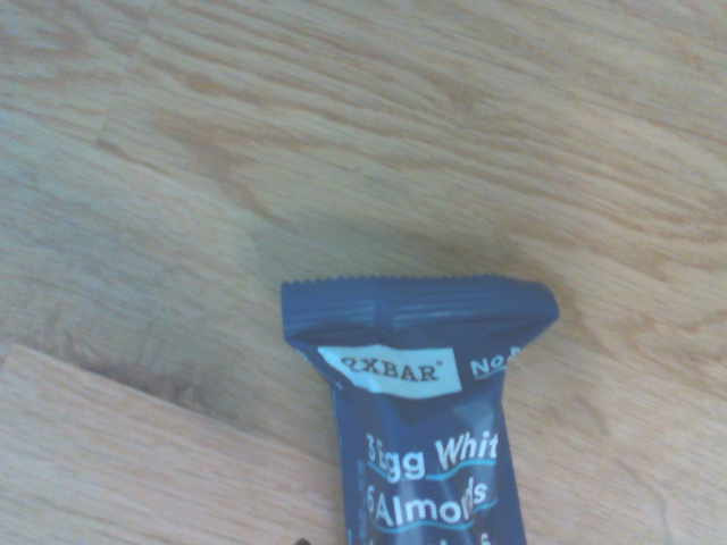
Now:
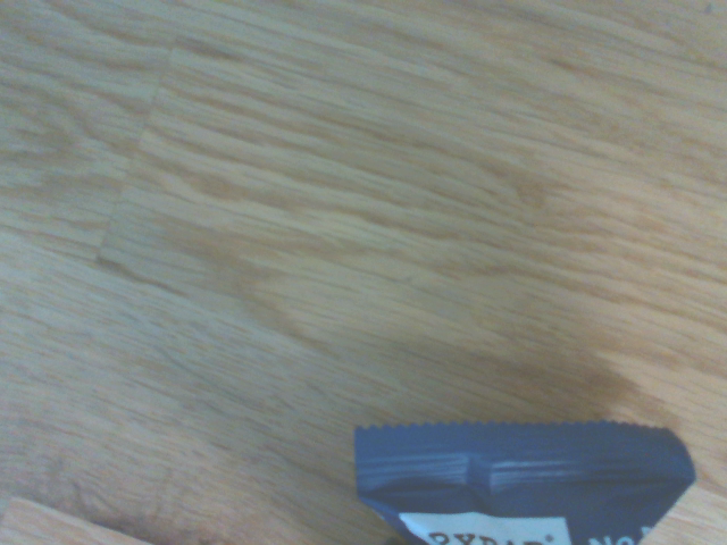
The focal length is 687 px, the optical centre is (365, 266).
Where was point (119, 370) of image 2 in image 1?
[112, 236]
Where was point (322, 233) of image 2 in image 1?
[286, 127]
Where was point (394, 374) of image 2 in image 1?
[344, 247]
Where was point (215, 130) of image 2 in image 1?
[198, 36]
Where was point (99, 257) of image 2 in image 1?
[99, 139]
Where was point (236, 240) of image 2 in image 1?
[214, 130]
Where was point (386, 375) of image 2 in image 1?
[337, 248]
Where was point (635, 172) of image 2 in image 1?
[547, 86]
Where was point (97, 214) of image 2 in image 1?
[96, 103]
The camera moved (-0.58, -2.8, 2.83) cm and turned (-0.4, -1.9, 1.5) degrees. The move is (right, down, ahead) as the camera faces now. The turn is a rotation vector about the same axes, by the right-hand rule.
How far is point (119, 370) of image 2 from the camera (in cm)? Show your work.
Match in image 1: (112, 236)
Lens distortion: small
With the camera's turn undone = (112, 236) rotated by (0.4, 1.9, -1.5) degrees = (137, 238)
Disparity in y = 238 - 370 = -132 px
Pixels from centre = 238 - 266 = -28 px
Depth = (focal length × move down - pixels from centre × move ahead) / disparity = (687 × (-2.8) - (-28) × 2.83) / (-132) = (-1923.6 - (-79.24)) / (-132) = -1844.36 / (-132) = 14.0 cm
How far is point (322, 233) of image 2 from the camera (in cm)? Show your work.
Match in image 1: (286, 127)
Lens distortion: small
With the camera's turn undone = (286, 127) rotated by (0.4, 1.9, -1.5) degrees = (305, 124)
Disparity in y = 124 - 233 = -109 px
Pixels from centre = 124 - 266 = -142 px
Depth = (focal length × move down - pixels from centre × move ahead) / disparity = (687 × (-2.8) - (-142) × 2.83) / (-109) = (-1923.6 - (-401.86)) / (-109) = -1521.74 / (-109) = 14.0 cm
